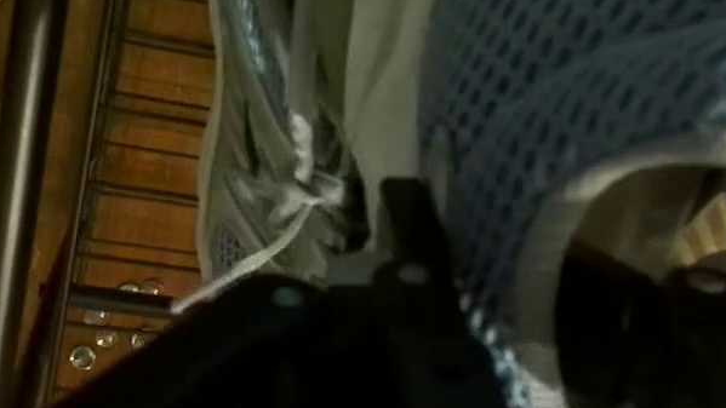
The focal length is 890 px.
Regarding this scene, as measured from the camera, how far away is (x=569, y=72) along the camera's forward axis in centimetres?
12.5

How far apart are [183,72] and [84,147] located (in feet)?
0.293

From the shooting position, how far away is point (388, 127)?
0.163 m

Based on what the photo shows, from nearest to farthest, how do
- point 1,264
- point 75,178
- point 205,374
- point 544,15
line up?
point 205,374 → point 544,15 → point 1,264 → point 75,178

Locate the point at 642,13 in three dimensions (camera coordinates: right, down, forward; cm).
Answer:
(3.6, -2.5, 11.9)

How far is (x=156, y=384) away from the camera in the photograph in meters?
0.101

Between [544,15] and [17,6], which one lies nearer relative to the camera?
[544,15]

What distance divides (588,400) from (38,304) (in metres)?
0.447

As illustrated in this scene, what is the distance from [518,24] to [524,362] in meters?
0.050

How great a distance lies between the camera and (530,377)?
0.135 m

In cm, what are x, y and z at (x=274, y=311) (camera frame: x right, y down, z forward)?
(-1.2, 1.4, 11.6)

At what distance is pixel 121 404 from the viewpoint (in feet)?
0.320

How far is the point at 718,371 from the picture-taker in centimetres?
10.4

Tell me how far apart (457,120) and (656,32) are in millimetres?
34

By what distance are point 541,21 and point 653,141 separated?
0.085 ft

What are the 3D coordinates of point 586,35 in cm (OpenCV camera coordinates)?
(3.0, -2.3, 12.4)

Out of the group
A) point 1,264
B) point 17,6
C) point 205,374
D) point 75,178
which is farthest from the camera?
point 75,178

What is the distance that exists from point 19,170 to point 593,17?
163 millimetres

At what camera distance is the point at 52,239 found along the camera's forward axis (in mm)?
632

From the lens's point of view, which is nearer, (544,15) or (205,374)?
(205,374)

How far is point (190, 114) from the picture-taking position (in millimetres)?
629

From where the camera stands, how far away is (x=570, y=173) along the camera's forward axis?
0.122 metres

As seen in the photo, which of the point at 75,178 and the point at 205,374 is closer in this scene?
the point at 205,374
